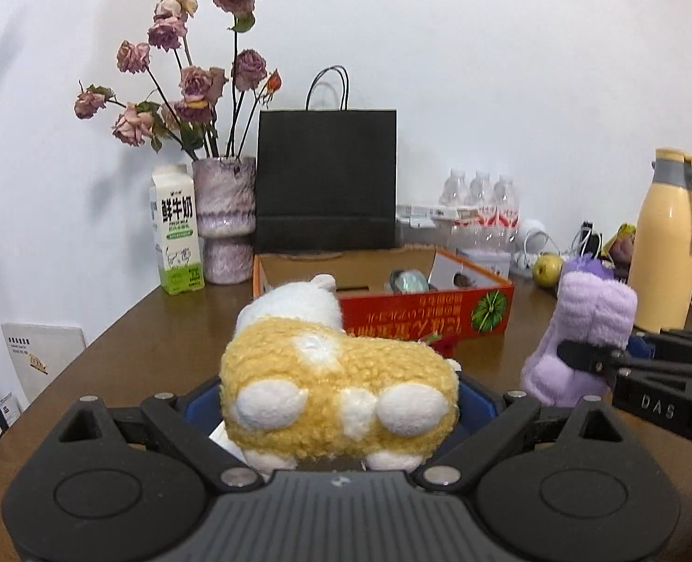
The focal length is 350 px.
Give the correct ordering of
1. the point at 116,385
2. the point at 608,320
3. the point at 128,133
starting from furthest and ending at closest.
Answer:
the point at 128,133 → the point at 116,385 → the point at 608,320

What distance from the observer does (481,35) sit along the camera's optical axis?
0.624m

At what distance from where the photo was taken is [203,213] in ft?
1.921

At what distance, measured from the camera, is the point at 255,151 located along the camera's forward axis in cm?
67.3

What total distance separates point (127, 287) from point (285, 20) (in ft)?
2.390

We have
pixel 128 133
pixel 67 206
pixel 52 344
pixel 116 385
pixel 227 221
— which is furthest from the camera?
pixel 52 344

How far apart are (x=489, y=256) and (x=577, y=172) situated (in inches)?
16.59

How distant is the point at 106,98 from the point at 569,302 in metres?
0.731

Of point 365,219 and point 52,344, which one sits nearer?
point 365,219

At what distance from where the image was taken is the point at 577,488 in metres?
0.046

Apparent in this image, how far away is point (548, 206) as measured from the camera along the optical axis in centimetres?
75.7

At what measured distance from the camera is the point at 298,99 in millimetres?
653

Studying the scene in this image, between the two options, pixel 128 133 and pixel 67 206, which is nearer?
pixel 128 133

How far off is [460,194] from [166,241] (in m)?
0.605

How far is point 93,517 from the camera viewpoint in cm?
3.6

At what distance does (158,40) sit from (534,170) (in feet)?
2.718

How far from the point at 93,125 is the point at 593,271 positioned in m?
1.134

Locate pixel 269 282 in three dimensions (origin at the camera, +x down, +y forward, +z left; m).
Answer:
(0.002, 0.569, 0.128)

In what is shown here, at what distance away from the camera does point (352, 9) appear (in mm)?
596

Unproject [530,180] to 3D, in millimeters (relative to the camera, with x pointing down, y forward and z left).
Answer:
(-248, 736, -451)

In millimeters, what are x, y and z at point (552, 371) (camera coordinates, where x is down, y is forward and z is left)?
(58, 191, -135)

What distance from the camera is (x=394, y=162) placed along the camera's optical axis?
0.593 metres

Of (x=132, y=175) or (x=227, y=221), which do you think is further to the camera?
(x=132, y=175)
